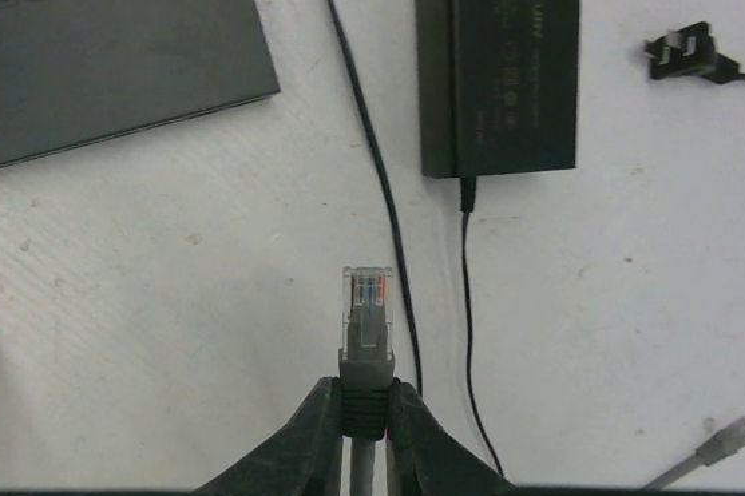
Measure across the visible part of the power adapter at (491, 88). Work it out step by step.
Actual span ≈ 6.3 cm
Endpoints: (420, 88), (577, 88)
Span in pixels = 577 - 420 = 157 px
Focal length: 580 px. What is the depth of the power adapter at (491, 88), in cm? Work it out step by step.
Distance = focal length × actual span / span in pixels = 580 × 6.3 / 157 = 23.3 cm
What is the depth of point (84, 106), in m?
0.192
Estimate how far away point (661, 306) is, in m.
0.324
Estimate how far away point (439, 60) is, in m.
0.224
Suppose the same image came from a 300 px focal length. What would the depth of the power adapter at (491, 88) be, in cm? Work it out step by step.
Distance = focal length × actual span / span in pixels = 300 × 6.3 / 157 = 12.0 cm
